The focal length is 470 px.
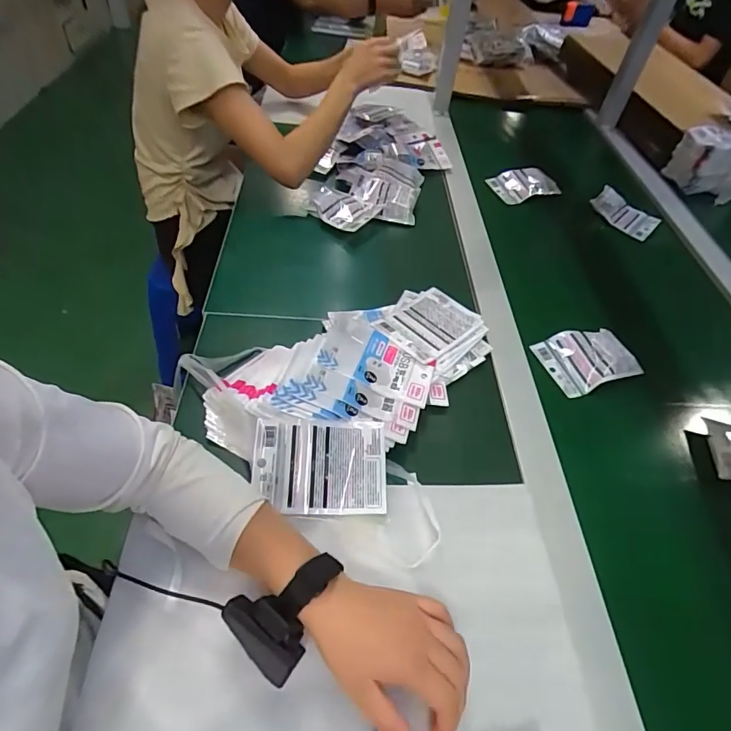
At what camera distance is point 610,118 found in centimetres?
117.6

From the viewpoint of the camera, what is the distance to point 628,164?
1.135m

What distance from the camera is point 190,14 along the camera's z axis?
75.3cm

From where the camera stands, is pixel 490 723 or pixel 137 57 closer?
pixel 490 723

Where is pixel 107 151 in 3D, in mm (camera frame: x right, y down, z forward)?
(-517, -429, 935)

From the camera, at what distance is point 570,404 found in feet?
2.332

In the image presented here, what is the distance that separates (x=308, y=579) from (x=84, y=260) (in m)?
1.025

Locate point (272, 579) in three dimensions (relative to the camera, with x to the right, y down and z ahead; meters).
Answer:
(-0.076, 0.175, 0.382)

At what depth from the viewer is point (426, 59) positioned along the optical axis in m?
1.230

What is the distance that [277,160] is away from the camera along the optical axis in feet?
2.673

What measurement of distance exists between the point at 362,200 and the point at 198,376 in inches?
17.74

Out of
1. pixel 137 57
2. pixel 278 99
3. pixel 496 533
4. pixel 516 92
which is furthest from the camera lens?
pixel 516 92

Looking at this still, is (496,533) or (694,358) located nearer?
(496,533)

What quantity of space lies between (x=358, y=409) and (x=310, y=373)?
0.069m

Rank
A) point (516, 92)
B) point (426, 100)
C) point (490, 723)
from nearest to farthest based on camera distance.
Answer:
point (490, 723)
point (426, 100)
point (516, 92)

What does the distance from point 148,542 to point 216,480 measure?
0.289ft

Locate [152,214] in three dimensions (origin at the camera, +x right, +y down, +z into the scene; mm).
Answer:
(-443, -313, 968)

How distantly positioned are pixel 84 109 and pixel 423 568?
1.036 m

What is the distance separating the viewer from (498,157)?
4.421 feet

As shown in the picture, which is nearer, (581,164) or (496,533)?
(496,533)

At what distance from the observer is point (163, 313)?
1124 mm

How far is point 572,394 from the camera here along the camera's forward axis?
25.06 inches

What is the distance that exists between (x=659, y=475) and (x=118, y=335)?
118.3cm
